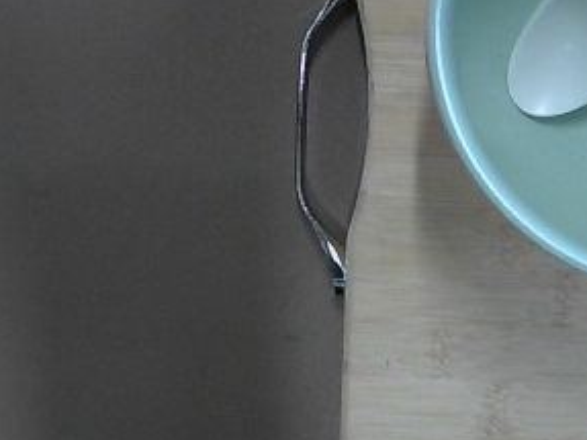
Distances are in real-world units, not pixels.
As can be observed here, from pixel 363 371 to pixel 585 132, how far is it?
109 millimetres

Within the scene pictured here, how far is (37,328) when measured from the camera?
1.142ft

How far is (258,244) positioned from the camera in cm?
33.6

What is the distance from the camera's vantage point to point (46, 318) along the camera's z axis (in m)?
0.347

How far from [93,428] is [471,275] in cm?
14.6

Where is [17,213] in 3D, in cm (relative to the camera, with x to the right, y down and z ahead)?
(-9.7, -0.3, 34.3)

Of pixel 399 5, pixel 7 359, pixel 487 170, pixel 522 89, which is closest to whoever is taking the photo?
pixel 487 170

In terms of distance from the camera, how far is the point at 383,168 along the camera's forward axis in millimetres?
311

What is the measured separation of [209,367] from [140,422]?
32mm

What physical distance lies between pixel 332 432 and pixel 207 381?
1.87 inches

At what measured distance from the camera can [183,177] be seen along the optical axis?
33.4cm

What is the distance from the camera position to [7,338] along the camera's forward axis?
350 mm

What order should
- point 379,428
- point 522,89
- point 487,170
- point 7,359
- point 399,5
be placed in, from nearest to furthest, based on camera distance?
point 487,170, point 522,89, point 399,5, point 379,428, point 7,359

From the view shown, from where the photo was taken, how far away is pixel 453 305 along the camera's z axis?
0.315m

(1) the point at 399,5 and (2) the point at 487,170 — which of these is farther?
(1) the point at 399,5

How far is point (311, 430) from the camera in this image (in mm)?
344

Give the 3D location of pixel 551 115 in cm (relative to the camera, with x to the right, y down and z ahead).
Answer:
(7.8, -3.1, 28.0)

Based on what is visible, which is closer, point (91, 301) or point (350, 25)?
point (350, 25)

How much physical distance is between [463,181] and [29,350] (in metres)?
0.165

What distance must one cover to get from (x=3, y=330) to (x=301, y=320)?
0.349ft

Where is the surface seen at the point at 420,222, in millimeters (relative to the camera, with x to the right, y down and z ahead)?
(42, 1, 312)

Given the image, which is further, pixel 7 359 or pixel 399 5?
pixel 7 359

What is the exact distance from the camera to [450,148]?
1.010ft
